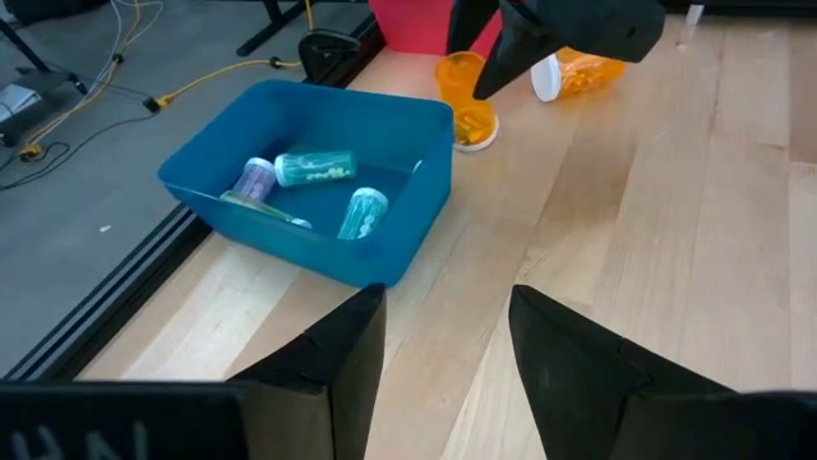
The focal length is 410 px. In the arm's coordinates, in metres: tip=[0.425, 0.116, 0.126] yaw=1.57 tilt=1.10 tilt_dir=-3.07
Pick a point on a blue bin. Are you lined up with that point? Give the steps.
Blue bin: at (307, 192)
Going straight down, the gripper lands at: (474, 451)
Error right in the picture ≈ -0.120 m
Error up in the picture ≈ 0.203 m
Picture right, in the arm's axes = (cos(yaw), sin(yaw)) = (cos(1.57), sin(1.57)) = (0.001, 1.000)
Picture up, in the arm's axes = (-sin(yaw), cos(yaw)) = (-1.000, 0.001)
Move = error right × picture right + error up × picture up = -0.120 × (0.001, 1.000) + 0.203 × (-1.000, 0.001) = (-0.203, -0.120) m
New position = tip + move = (0.425, 0.116) + (-0.203, -0.120) = (0.222, -0.004) m
Length of the move = √((-0.203)² + (-0.120)²) = 0.236 m
Lined up (within 0.02 m)? 0.236 ≥ 0.02, so no
